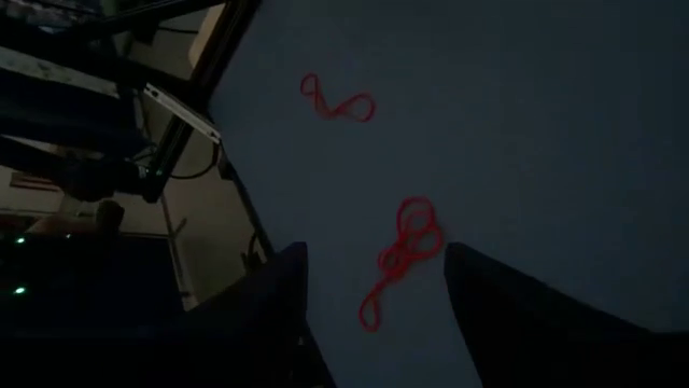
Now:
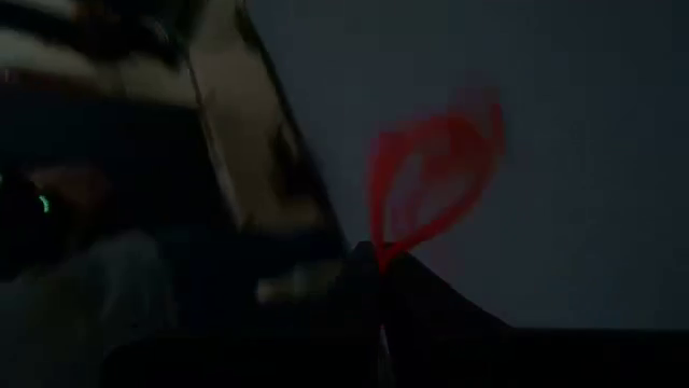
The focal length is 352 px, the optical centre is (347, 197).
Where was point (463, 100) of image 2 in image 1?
[404, 208]
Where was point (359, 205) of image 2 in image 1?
[328, 308]
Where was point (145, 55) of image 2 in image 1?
[127, 190]
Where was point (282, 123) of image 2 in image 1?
[255, 241]
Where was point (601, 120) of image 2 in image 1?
[504, 214]
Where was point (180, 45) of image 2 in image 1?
[158, 178]
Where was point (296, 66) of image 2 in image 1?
[267, 191]
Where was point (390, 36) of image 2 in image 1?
[342, 163]
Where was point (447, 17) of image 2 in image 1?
[384, 148]
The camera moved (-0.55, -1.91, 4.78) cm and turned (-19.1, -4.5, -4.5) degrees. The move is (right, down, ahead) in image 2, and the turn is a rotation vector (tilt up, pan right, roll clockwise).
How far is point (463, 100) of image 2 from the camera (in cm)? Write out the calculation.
Same point in image 1: (404, 208)
Lens distortion: small
Corrected for the turn = (404, 208) rotated by (19.1, 4.5, 4.5) degrees = (440, 93)
Parallax in x = 440 - 463 = -23 px
Pixels from centre = 440 - 347 = 93 px
Depth = (focal length * move right - pixels from centre * move ahead) / parallax = (352 * (-0.55) - 93 * 4.78) / (-23) = (-193.6 - 444.54) / (-23) = -638.14 / (-23) = 27.7 cm
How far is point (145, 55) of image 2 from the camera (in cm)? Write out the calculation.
Same point in image 1: (127, 190)
Lens distortion: small
Corrected for the turn = (127, 190) rotated by (19.1, 4.5, 4.5) degrees = (156, 53)
Parallax in x = 156 - 145 = 11 px
Pixels from centre = 156 - 347 = -191 px
Depth = (focal length * move right - pixels from centre * move ahead) / parallax = (352 * (-0.55) - (-191) * 4.78) / 11 = (-193.6 - (-912.98)) / 11 = 719.38 / 11 = 65.4 cm
